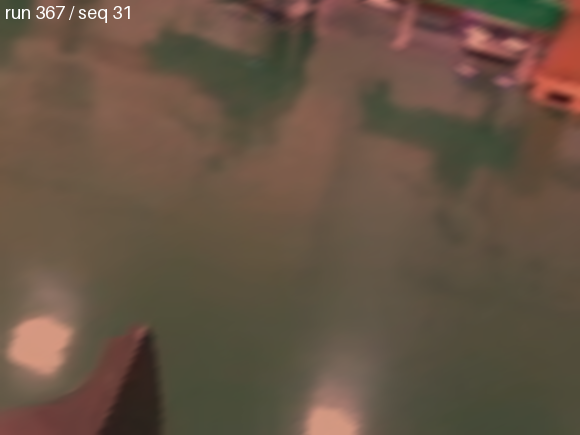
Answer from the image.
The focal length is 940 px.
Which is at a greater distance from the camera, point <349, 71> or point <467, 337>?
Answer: Point <349, 71>
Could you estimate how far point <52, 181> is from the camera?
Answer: 2.65 m
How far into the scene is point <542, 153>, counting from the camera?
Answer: 3.78 m
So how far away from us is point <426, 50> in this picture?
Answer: 4.79 m
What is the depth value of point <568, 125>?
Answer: 4.23 m
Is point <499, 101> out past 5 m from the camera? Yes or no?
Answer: No
